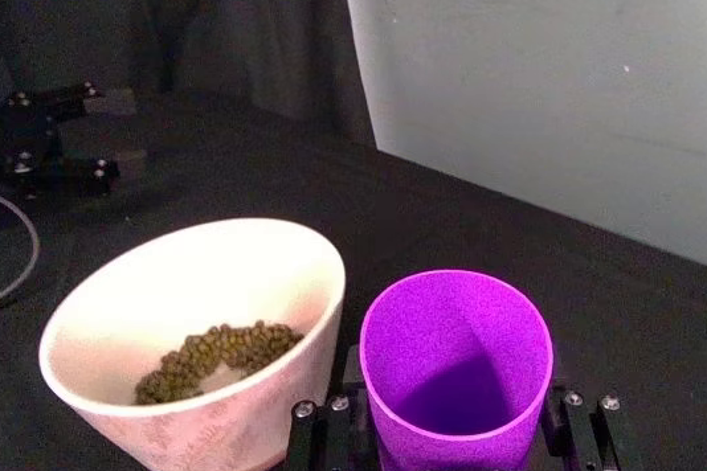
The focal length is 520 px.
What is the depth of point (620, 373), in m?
0.29
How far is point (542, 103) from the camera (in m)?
0.75
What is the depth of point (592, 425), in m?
0.14
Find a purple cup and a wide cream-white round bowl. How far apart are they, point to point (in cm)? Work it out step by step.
Purple cup: at (457, 348), depth ≈ 16.8 cm
Wide cream-white round bowl: at (238, 273), depth ≈ 30.4 cm
Difference in the image plane ≈ 11.7 cm
Depth difference = 30.4 - 16.8 = 13.6 cm
Total distance = √(difference in the image plane² + depth difference²) = √(11.7² + 13.6²) = 17.9 cm
